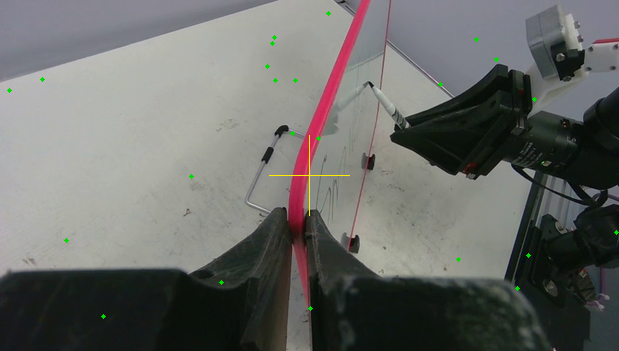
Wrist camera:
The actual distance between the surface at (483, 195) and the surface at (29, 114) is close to 73.5 centimetres.
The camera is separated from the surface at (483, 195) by 61.8 centimetres.
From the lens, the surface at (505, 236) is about 58.2 centimetres away.
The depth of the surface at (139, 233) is 36.0 centimetres.
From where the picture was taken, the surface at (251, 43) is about 60.3 centimetres away.
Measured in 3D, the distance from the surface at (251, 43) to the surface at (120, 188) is 37.1 centimetres.
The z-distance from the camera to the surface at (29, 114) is 38.4 centimetres.
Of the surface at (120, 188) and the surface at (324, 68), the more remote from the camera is the surface at (324, 68).
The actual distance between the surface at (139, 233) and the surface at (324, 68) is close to 46.4 centimetres.
